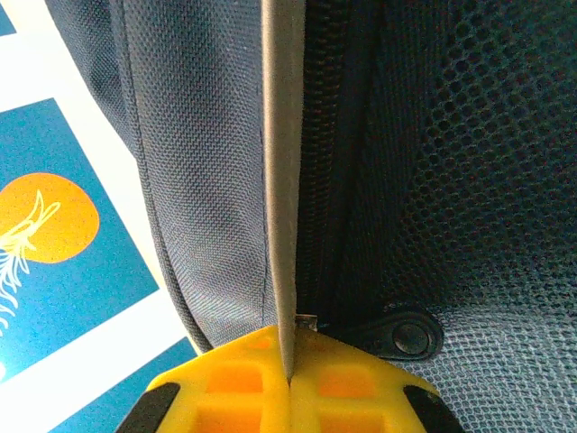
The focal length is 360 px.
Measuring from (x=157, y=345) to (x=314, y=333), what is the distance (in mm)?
759

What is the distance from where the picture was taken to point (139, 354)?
72.6 centimetres

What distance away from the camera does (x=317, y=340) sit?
3.12 inches

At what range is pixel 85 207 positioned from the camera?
25.84 inches

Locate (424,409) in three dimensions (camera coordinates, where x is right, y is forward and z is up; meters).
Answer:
(0.022, 0.056, -0.031)

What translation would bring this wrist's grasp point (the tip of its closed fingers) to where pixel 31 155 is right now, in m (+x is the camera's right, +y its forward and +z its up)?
(-0.444, 0.513, 0.139)

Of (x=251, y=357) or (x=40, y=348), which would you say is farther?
(x=40, y=348)

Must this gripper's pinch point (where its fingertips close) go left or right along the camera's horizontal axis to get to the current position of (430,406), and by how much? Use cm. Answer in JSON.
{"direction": "right", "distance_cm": 2.2}

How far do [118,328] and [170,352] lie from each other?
4.98 inches

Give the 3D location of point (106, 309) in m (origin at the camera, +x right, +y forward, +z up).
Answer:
(-0.351, 0.687, -0.182)

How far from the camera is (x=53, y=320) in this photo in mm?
638

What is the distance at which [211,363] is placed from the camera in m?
0.070

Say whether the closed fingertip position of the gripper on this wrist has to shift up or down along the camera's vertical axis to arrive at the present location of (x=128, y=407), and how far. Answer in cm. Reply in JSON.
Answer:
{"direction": "down", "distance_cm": 35.8}

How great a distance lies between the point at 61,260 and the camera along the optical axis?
0.640m

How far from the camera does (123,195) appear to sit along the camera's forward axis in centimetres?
69.2

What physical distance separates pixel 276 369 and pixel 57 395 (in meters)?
0.779

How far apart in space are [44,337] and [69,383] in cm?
10.3

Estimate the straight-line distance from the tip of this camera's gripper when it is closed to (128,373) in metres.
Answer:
0.758

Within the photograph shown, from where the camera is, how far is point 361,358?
0.072m

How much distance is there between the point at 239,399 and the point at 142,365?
0.784m

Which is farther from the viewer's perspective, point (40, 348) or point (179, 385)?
point (40, 348)

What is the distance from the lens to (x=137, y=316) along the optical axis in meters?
0.720

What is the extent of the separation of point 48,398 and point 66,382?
0.114 ft

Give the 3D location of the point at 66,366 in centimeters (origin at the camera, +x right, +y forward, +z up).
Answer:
(-41.1, 65.3, -28.0)
